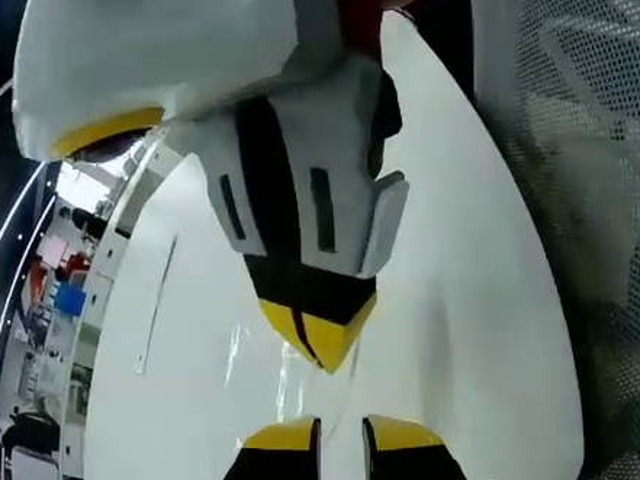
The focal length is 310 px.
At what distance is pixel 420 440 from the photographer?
0.257 feet

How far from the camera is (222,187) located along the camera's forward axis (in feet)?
0.372

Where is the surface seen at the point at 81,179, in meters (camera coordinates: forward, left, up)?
(4.256, 4.306, 1.246)

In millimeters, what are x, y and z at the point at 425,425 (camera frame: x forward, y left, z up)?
(152, -63, -110)

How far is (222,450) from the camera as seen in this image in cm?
24.5

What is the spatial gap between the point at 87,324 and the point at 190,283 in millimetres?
2077

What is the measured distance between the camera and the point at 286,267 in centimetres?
11.9

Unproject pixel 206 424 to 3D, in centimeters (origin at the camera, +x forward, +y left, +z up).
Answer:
(27.9, 12.9, -19.9)

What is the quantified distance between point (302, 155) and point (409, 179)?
0.198 metres

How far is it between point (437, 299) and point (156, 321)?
0.506 m

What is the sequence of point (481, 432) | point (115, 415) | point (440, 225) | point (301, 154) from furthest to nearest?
point (115, 415) > point (440, 225) > point (481, 432) > point (301, 154)

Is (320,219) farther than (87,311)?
No

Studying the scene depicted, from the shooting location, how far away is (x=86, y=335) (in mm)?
1947

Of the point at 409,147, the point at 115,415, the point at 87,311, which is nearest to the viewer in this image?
the point at 409,147

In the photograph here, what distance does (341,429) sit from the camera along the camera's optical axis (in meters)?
0.185

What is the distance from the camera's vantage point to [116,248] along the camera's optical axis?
2.149m

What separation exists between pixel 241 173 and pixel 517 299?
16.5 cm

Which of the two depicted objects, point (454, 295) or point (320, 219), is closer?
point (320, 219)

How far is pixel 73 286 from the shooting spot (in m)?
1.774

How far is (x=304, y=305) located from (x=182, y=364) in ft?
1.113

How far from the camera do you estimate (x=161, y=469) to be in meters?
0.295

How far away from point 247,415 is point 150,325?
371 mm
